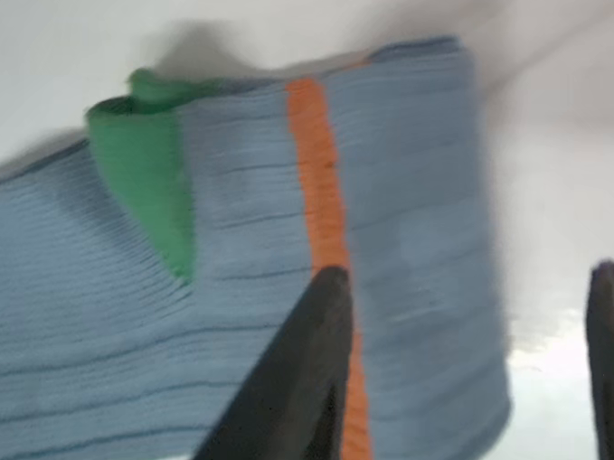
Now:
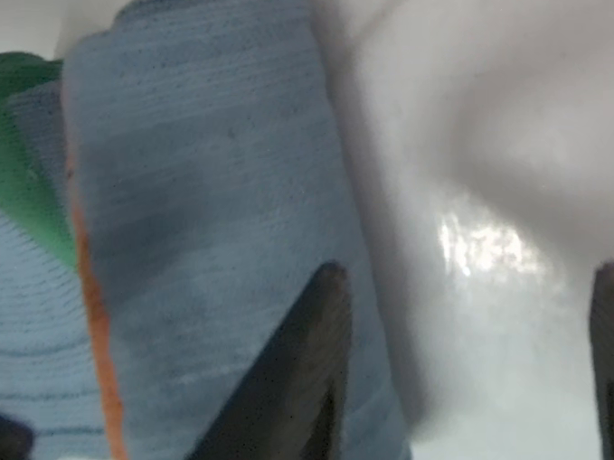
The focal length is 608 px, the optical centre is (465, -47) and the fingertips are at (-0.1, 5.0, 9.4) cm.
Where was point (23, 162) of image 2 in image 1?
[176, 165]
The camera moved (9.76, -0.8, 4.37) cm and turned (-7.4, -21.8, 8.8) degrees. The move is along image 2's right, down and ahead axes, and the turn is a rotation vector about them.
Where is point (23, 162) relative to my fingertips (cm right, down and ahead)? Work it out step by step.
Same point in image 1: (176, 165)
Lens distortion: small
Without the rotation = (176, 165) rotated by (7.4, 21.8, -8.8) degrees = (456, 85)
Disparity in x = 456 - 23 = 433 px
Pixels from centre = 456 - 465 = -9 px
Depth = (focal length · move right - pixels from centre · move ahead) / disparity = (608 · 9.76 - (-9) · 4.37) / 433 = (5934.08 - (-39.33)) / 433 = 5973.41 / 433 = 13.8 cm
Right of the camera ≈ -10.1 cm
Down from the camera ≈ 4.5 cm
From the fingertips = (right, down, depth) - fingertips = (-10.1, 4.5, 13.8) - (-0.1, 5.0, 9.4) = (-10.0, -0.5, 4.4) cm
Between the fingers? no
